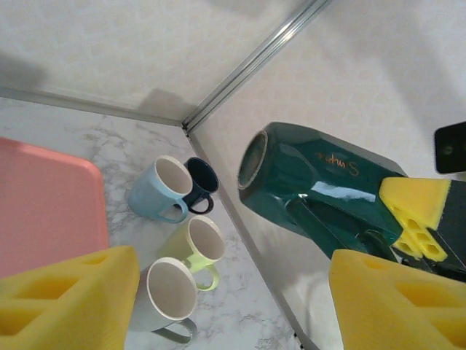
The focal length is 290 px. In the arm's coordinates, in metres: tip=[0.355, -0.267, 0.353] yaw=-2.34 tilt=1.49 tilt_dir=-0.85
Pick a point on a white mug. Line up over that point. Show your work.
White mug: at (165, 300)
Spot straight below the gripper: below the image
Gap right in the image: about 0.138 m
Gap up in the image: about 0.151 m
Image right, in the arm's axes = (cos(yaw), sin(yaw)) = (cos(-2.34), sin(-2.34)) = (-0.696, -0.718)
Image up, in the arm's axes = (-sin(yaw), cos(yaw)) = (0.718, -0.696)
Move = gap right * image right + gap up * image up = 0.138 * (-0.696, -0.718) + 0.151 * (0.718, -0.696) = (0.012, -0.204) m
Goal = tip + move = (0.355, -0.267) + (0.012, -0.204) = (0.367, -0.471) m
Distance to move = sqrt(0.012^2 + (-0.204)^2) = 0.204 m
Lined up already (within 0.02 m)? 0.204 >= 0.02, so no
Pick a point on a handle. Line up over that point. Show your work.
Handle: at (188, 324)
Spot straight below the gripper: below the image
Gap right in the image: about 0.166 m
Gap up in the image: about 0.122 m
Image right, in the arm's axes = (cos(yaw), sin(yaw)) = (cos(-2.34), sin(-2.34)) = (-0.696, -0.718)
Image up, in the arm's axes = (-sin(yaw), cos(yaw)) = (0.718, -0.696)
Move = gap right * image right + gap up * image up = 0.166 * (-0.696, -0.718) + 0.122 * (0.718, -0.696) = (-0.028, -0.204) m
Goal = tip + move = (0.355, -0.267) + (-0.028, -0.204) = (0.327, -0.471) m
Distance to move = sqrt((-0.028)^2 + (-0.204)^2) = 0.206 m
Lined up already (within 0.02 m)? 0.206 >= 0.02, so no
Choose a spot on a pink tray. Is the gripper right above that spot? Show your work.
Pink tray: at (52, 202)
Spot straight below the gripper: below the image
Gap right in the image: about -0.051 m
Gap up in the image: about 0.247 m
Image right, in the arm's axes = (cos(yaw), sin(yaw)) = (cos(-2.34), sin(-2.34)) = (-0.696, -0.718)
Image up, in the arm's axes = (-sin(yaw), cos(yaw)) = (0.718, -0.696)
Move = gap right * image right + gap up * image up = -0.051 * (-0.696, -0.718) + 0.247 * (0.718, -0.696) = (0.213, -0.135) m
Goal = tip + move = (0.355, -0.267) + (0.213, -0.135) = (0.568, -0.402) m
Distance to move = sqrt(0.213^2 + (-0.135)^2) = 0.252 m
Lined up (within 0.02 m)? 0.252 >= 0.02, so no
